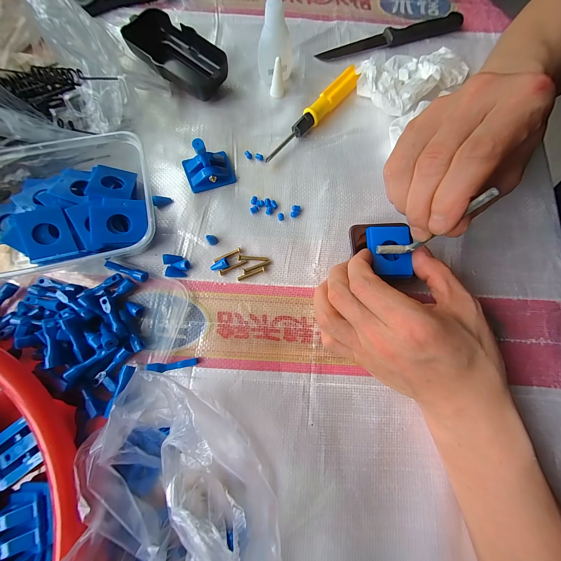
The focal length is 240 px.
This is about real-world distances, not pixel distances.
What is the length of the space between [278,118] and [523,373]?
0.335 m

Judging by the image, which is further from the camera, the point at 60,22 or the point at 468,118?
the point at 60,22

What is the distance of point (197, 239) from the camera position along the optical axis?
0.731ft

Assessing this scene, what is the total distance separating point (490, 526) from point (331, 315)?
16.4 cm

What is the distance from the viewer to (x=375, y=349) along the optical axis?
162mm

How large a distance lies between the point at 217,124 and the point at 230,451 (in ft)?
0.951

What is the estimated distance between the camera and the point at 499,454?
14.4 centimetres

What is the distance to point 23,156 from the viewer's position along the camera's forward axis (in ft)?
0.659

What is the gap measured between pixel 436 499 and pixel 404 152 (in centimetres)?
25.8

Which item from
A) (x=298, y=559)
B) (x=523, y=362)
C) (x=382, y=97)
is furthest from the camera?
(x=382, y=97)

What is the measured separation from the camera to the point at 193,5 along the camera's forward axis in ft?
0.939

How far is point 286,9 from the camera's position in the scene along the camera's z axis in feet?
0.931

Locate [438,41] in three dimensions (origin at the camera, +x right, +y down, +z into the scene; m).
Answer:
(0.189, -0.286, 0.282)

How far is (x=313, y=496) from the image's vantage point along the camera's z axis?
0.183m

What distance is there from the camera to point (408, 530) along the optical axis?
182 mm

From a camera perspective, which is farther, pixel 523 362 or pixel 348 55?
pixel 348 55

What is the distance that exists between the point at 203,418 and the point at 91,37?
322 millimetres

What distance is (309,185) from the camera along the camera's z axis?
9.37 inches

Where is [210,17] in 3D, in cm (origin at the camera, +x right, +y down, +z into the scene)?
(-8.3, -31.1, 27.9)

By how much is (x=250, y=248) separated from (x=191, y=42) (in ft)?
0.772

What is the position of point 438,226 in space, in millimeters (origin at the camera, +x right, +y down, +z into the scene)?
(96, -33, 143)

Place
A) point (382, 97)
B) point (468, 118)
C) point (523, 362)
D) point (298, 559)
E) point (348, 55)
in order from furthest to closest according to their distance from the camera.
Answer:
point (348, 55), point (382, 97), point (523, 362), point (298, 559), point (468, 118)
